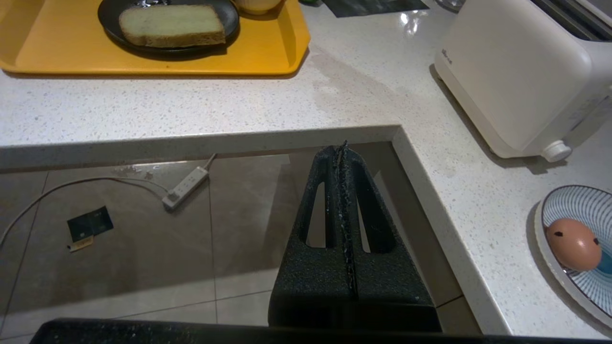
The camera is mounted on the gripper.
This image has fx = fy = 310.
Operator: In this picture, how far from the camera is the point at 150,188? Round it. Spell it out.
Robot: One hundred twenty-three centimetres
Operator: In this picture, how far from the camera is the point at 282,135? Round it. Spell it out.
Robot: Forty centimetres
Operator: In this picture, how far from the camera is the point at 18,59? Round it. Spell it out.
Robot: Thirty-nine centimetres
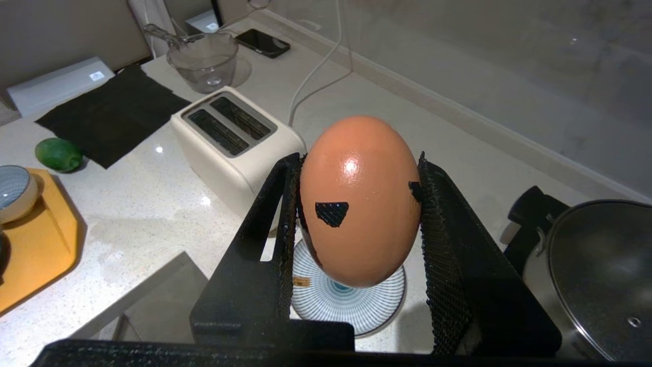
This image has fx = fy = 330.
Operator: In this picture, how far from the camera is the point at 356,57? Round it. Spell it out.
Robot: Eighty-three centimetres
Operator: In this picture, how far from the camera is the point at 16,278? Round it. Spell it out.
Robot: Fifty-three centimetres
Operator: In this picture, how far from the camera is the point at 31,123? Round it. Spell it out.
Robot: Seventy-five centimetres
